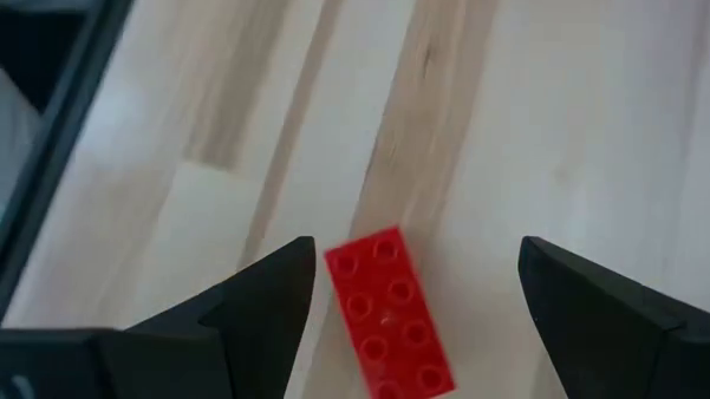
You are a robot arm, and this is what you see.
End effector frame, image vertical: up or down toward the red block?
Should be down.
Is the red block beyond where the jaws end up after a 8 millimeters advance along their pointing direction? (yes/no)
yes
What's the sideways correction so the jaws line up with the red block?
Close to 9 millimeters left.
